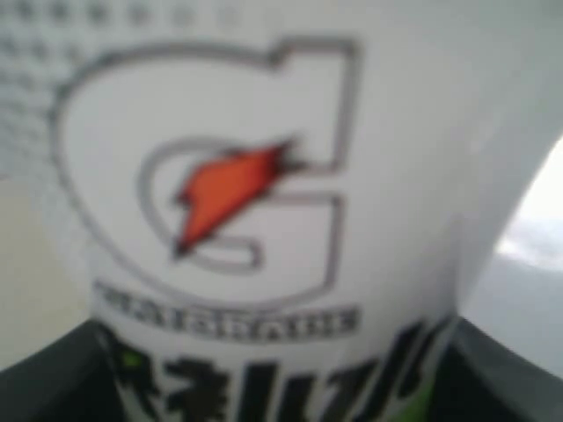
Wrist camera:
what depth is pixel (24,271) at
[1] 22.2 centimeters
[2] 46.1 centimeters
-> [1] 22.2 centimeters
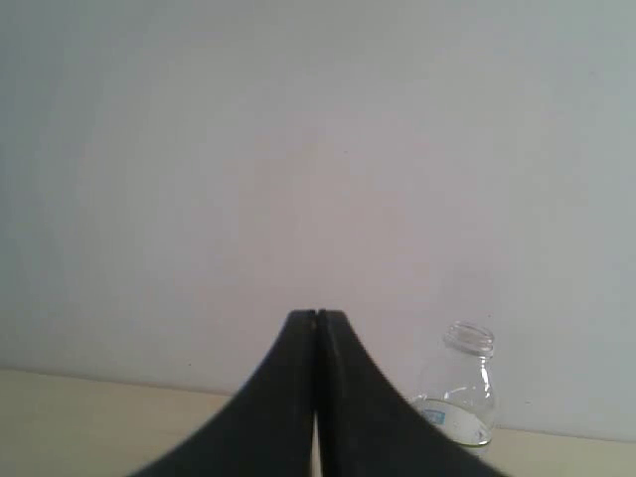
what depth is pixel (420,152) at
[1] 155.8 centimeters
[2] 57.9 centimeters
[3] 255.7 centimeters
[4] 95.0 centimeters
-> [2] 57.9 centimeters
